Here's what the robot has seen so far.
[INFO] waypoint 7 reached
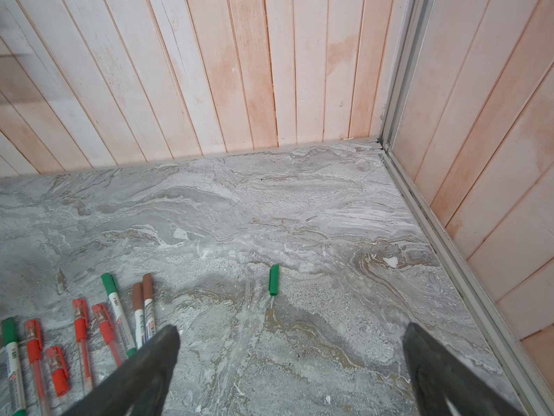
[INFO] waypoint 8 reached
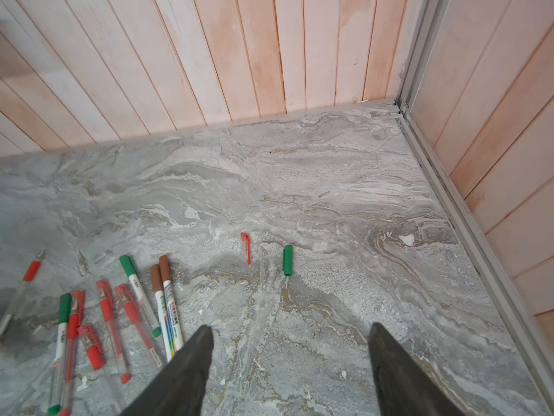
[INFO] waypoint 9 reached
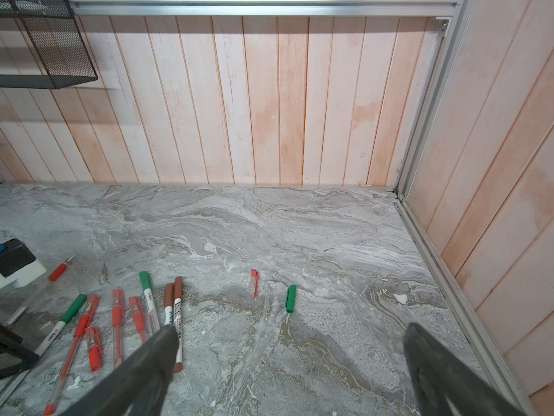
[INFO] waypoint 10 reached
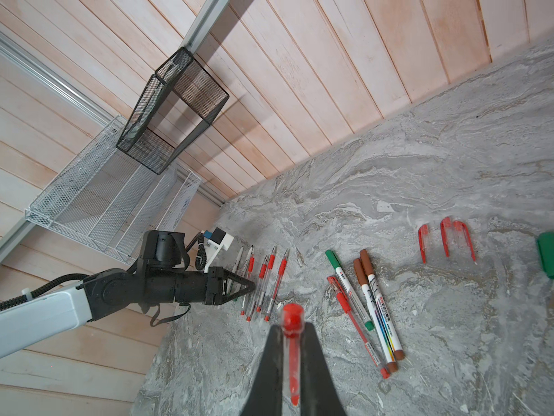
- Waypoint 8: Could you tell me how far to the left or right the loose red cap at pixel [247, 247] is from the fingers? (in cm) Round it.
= left: 6
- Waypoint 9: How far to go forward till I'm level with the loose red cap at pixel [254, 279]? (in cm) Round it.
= 25
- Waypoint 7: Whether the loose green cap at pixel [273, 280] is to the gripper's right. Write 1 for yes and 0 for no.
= 0
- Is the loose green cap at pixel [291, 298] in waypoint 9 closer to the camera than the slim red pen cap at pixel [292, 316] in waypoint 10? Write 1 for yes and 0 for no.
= 0
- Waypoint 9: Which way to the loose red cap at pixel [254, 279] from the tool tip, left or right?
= left
